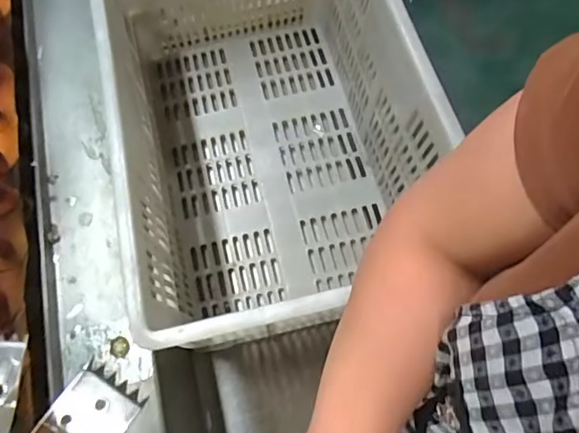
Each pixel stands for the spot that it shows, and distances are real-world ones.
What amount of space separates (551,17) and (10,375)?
1.607 m

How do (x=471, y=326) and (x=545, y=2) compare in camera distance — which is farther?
(x=545, y=2)

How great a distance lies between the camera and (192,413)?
609 millimetres

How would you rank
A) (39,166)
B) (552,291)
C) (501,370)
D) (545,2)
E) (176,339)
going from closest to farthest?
(552,291) → (501,370) → (176,339) → (39,166) → (545,2)

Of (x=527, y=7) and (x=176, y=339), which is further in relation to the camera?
(x=527, y=7)

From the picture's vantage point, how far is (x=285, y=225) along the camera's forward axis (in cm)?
66.8

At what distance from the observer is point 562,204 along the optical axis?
249 millimetres

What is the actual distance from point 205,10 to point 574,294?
0.610 m

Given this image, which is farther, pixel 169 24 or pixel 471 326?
pixel 169 24

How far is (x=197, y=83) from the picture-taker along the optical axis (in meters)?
0.718

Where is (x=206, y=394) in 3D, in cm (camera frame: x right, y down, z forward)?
(-10.4, 21.4, 62.9)

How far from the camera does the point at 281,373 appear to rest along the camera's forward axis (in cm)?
63.1

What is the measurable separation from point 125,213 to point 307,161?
339 mm

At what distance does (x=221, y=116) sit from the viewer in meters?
0.701

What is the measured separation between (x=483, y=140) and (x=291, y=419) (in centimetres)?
44.4

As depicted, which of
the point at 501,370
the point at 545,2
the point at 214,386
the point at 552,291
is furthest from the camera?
the point at 545,2

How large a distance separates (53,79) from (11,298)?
24.8cm

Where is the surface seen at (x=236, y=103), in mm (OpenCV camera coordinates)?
(-79, -168, 712)

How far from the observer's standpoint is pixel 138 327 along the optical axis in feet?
1.280

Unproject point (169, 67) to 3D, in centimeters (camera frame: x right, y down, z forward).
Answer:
(-18.7, -23.2, 73.0)

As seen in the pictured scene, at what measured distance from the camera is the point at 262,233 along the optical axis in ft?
2.186

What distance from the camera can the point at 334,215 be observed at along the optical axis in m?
0.676

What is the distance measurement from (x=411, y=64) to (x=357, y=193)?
246 mm
